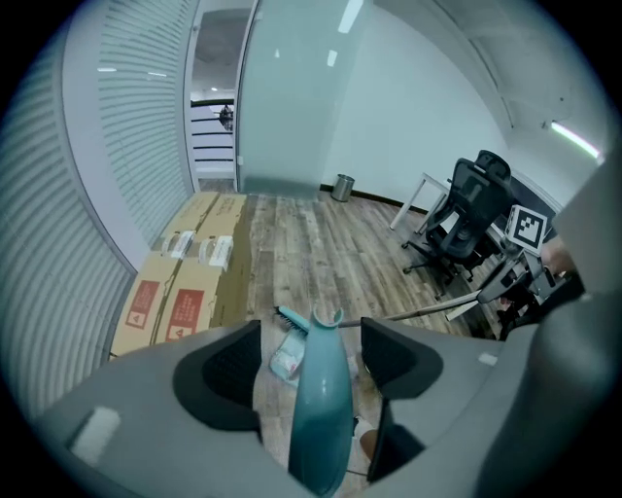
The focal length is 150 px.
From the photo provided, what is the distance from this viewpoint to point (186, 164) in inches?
18.44

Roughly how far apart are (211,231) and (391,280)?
1199 mm

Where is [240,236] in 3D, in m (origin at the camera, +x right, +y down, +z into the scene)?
(-0.278, -0.046, 0.542)

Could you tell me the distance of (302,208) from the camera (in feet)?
4.941

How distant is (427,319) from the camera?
0.866 metres

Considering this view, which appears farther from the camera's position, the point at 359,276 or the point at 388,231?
the point at 388,231

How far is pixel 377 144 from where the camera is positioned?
4.958 ft

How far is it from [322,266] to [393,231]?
3.823ft

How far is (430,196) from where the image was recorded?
7.047 feet

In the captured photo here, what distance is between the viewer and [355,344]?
68.0 cm

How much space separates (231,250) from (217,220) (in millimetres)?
139

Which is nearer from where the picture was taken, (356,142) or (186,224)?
(186,224)

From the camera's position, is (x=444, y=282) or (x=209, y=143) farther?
(x=209, y=143)

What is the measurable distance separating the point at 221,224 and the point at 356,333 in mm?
837

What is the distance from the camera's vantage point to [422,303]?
96.0cm

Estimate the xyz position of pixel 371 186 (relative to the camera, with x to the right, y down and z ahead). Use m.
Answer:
(0.881, -0.908, 1.939)

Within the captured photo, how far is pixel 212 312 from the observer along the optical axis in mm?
267

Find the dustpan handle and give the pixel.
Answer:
(321, 409)
